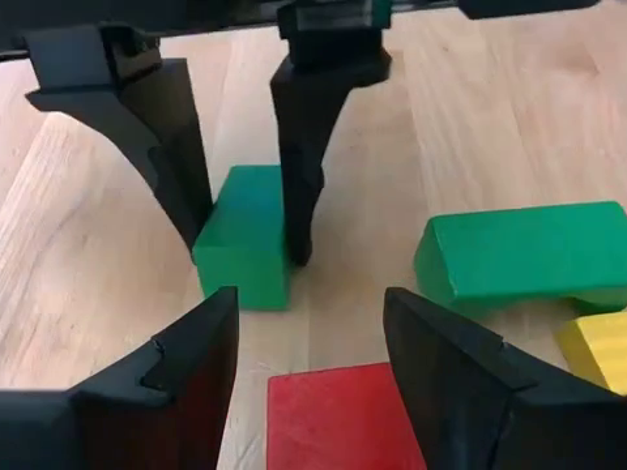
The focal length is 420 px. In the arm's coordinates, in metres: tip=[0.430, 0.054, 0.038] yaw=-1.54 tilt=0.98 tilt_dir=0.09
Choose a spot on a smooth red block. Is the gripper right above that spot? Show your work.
Smooth red block: at (338, 422)
Spot straight below the gripper: (314, 366)
Error right in the picture: about 0.006 m
Error up in the picture: about -0.020 m
Picture right, in the arm's axes = (cos(yaw), sin(yaw)) = (cos(-1.54), sin(-1.54)) = (0.031, -1.000)
Picture up, in the arm's axes = (-sin(yaw), cos(yaw)) = (1.000, 0.031)
Move = error right * picture right + error up * picture up = 0.006 * (0.031, -1.000) + (-0.020) * (1.000, 0.031) = (-0.020, -0.007) m
Target = tip + move = (0.430, 0.054) + (-0.020, -0.007) = (0.410, 0.047) m
Length of the move = sqrt((-0.020)^2 + (-0.007)^2) = 0.021 m
Lined up (within 0.02 m)? 0.021 >= 0.02, so no
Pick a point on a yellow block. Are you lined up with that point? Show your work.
Yellow block: at (626, 346)
Spot straight below the gripper: (314, 366)
Error right in the picture: about 0.092 m
Error up in the picture: about -0.002 m
Picture right, in the arm's axes = (cos(yaw), sin(yaw)) = (cos(-1.54), sin(-1.54)) = (0.031, -1.000)
Picture up, in the arm's axes = (-sin(yaw), cos(yaw)) = (1.000, 0.031)
Move = error right * picture right + error up * picture up = 0.092 * (0.031, -1.000) + (-0.002) * (1.000, 0.031) = (0.001, -0.092) m
Target = tip + move = (0.430, 0.054) + (0.001, -0.092) = (0.431, -0.038) m
Length of the move = sqrt(0.001^2 + (-0.092)^2) = 0.092 m
Lined up (within 0.02 m)? 0.092 >= 0.02, so no
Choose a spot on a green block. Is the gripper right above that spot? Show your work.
Green block: at (500, 259)
Spot straight below the gripper: (314, 366)
Error right in the picture: about 0.058 m
Error up in the picture: about 0.020 m
Picture right, in the arm's axes = (cos(yaw), sin(yaw)) = (cos(-1.54), sin(-1.54)) = (0.031, -1.000)
Picture up, in the arm's axes = (-sin(yaw), cos(yaw)) = (1.000, 0.031)
Move = error right * picture right + error up * picture up = 0.058 * (0.031, -1.000) + 0.020 * (1.000, 0.031) = (0.022, -0.057) m
Target = tip + move = (0.430, 0.054) + (0.022, -0.057) = (0.452, -0.003) m
Length of the move = sqrt(0.022^2 + (-0.057)^2) = 0.061 m
Lined up (within 0.02 m)? 0.061 >= 0.02, so no
